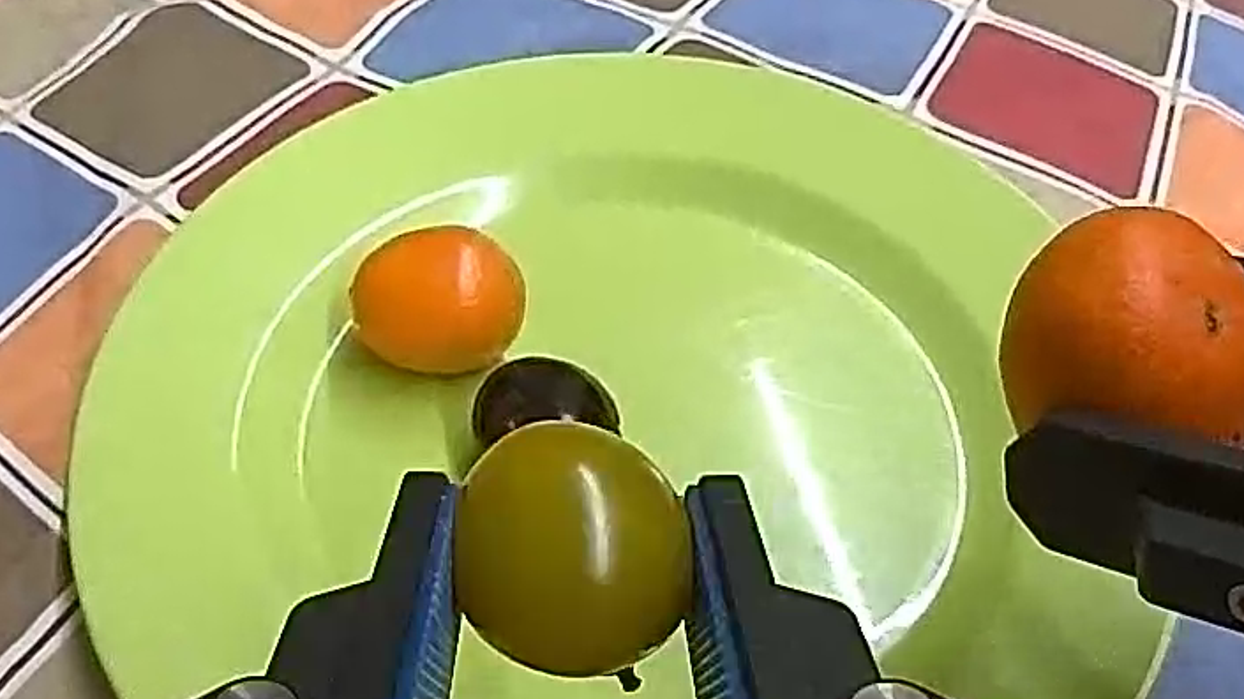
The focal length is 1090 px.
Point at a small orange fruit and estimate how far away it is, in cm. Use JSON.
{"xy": [1135, 316], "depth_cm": 11.9}
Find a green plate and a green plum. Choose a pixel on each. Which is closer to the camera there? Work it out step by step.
Green plate: pixel (782, 269), depth ≈ 25.0 cm
Green plum: pixel (567, 525), depth ≈ 10.6 cm
Comparison: 10.6 < 25.0
Closer to the camera: green plum
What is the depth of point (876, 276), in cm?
24.5
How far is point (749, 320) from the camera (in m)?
0.24
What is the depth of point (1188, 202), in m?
0.28
